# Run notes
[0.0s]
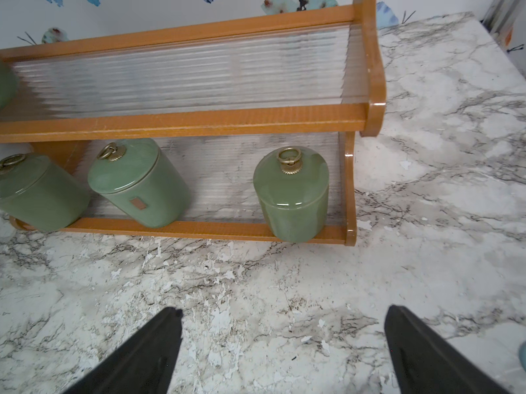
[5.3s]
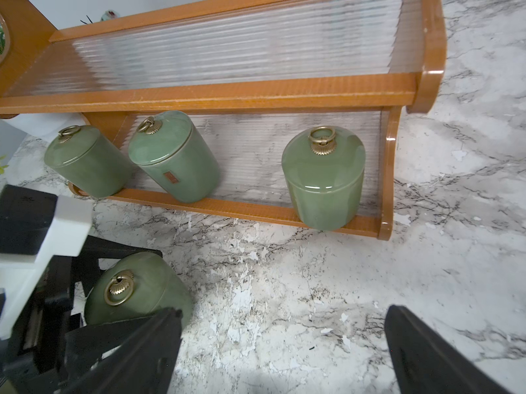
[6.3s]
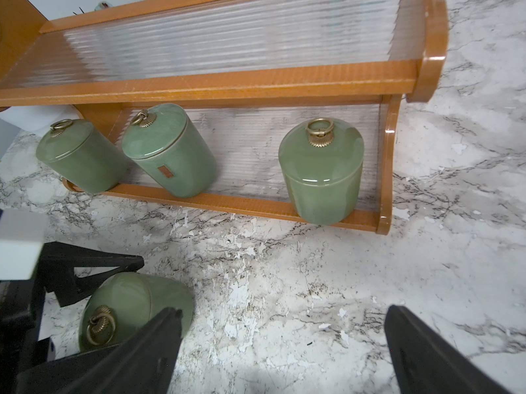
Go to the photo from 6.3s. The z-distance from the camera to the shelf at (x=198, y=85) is 176 mm.
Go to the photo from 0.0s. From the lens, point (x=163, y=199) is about 276 mm away.
